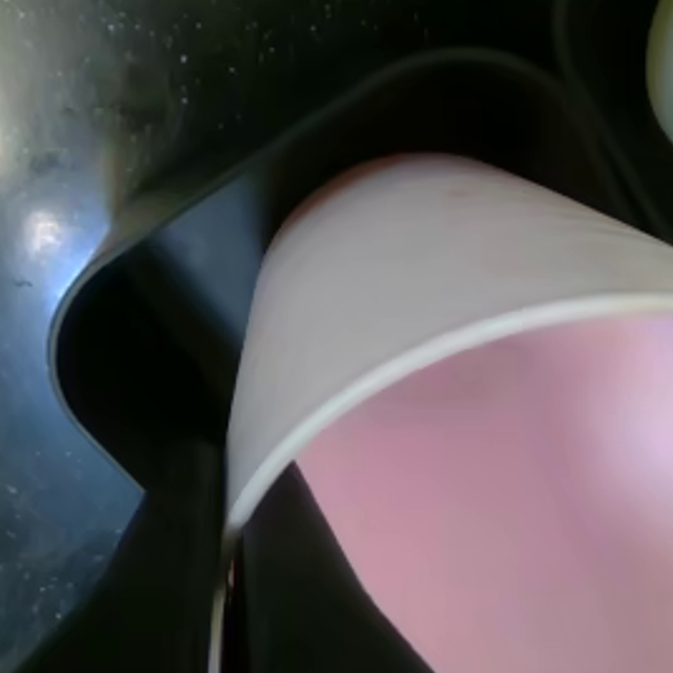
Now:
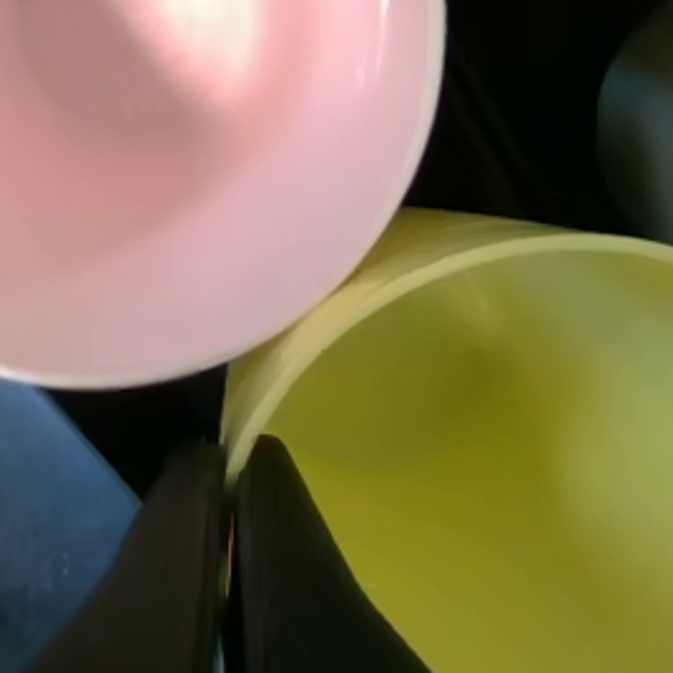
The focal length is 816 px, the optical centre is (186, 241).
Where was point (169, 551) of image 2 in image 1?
on the gripper
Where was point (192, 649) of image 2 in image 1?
on the gripper
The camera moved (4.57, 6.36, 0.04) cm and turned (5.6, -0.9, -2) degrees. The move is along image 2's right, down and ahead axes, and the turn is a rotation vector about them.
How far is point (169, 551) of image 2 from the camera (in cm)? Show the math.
Match in image 1: it moves with the camera, so can't triangulate
Depth by eye ≈ 7.5 cm
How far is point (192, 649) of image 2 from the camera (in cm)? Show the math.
Match in image 1: it moves with the camera, so can't triangulate
Depth by eye ≈ 6.3 cm
